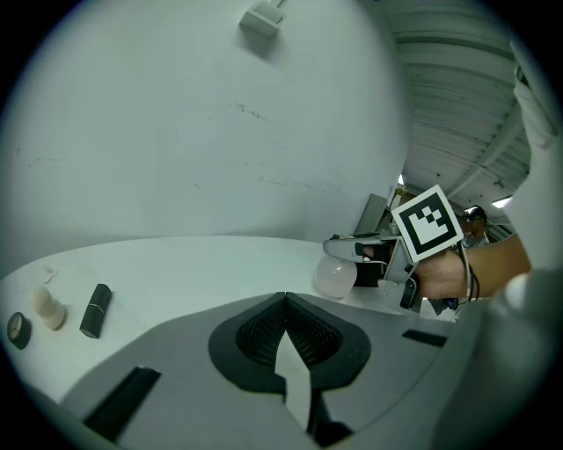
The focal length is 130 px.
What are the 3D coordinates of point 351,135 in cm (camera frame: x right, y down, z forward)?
(28.1, -36.7, 43.9)

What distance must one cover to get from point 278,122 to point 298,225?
1.139ft

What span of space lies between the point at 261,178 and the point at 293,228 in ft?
0.756

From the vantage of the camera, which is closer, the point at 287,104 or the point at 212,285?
the point at 212,285

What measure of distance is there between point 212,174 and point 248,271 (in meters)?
0.223

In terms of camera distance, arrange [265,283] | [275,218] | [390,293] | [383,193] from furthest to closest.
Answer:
[383,193], [275,218], [265,283], [390,293]

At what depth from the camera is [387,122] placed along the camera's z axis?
551 millimetres

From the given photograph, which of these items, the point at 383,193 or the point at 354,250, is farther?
the point at 383,193

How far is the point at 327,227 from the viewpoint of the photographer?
634mm

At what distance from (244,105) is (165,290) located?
15.01 inches

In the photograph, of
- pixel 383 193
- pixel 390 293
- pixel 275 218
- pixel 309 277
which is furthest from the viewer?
pixel 383 193

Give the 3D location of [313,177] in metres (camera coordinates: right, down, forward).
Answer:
(0.110, -0.170, 0.434)

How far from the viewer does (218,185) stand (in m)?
0.281

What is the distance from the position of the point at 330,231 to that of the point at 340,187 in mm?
235

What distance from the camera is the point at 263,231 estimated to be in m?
0.420

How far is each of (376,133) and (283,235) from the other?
73.2 cm

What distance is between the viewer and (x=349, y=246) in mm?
191

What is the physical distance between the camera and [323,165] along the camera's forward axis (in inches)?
17.07

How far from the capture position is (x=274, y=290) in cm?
24.0

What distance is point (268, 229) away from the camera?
0.429 m

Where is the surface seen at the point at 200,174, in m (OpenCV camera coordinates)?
(-0.172, -0.110, 0.245)

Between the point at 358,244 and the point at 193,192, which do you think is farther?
the point at 193,192

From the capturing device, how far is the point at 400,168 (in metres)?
1.058
